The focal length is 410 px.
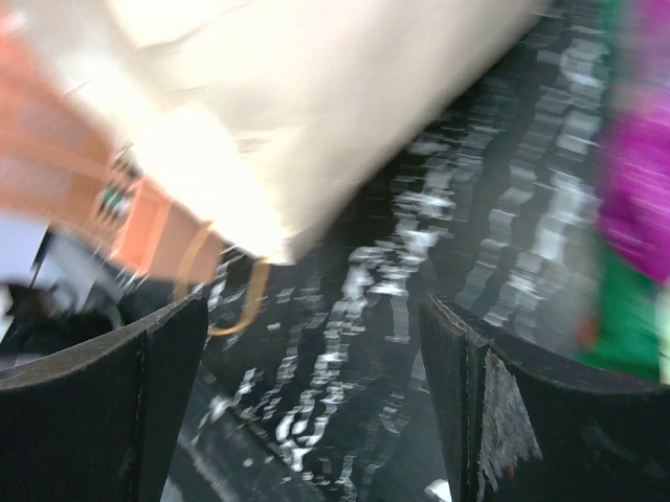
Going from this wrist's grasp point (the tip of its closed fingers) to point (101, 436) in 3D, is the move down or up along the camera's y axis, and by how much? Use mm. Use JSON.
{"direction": "down", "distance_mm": 18}

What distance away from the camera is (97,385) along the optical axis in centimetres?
7.7

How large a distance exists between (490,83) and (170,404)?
13.30 inches

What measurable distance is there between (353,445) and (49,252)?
2.201ft

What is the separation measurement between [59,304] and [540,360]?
548 millimetres

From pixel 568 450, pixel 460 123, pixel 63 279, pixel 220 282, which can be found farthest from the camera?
pixel 63 279

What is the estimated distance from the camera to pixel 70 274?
67.3cm

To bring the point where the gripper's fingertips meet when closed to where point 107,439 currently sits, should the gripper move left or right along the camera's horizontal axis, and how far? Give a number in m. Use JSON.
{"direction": "left", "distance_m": 0.037}

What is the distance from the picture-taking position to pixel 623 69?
28.6 cm

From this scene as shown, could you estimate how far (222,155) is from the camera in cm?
21.0

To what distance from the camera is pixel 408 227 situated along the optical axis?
35.6cm

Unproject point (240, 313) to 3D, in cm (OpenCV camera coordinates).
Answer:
(-10.4, 6.3, 44.7)

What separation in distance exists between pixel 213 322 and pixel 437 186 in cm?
28.9

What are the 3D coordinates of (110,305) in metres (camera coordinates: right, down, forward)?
(-0.321, 0.073, 0.583)

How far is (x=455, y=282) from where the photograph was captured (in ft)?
1.067

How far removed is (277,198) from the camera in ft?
0.743

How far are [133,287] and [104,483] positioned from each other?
540mm

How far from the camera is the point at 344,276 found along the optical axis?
383 mm

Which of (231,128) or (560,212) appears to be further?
(560,212)

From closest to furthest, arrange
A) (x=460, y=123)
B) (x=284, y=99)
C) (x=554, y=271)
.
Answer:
(x=284, y=99)
(x=554, y=271)
(x=460, y=123)

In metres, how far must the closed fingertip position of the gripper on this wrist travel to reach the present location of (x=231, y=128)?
0.100

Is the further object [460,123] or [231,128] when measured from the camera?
[460,123]

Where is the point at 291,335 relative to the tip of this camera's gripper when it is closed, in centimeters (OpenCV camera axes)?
(-3.5, 6.2, 25.5)

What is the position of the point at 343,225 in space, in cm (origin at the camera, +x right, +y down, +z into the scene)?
(0.8, -2.8, 39.3)

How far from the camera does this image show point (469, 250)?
1.063ft

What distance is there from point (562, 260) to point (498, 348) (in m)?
0.232

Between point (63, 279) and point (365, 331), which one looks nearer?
point (365, 331)
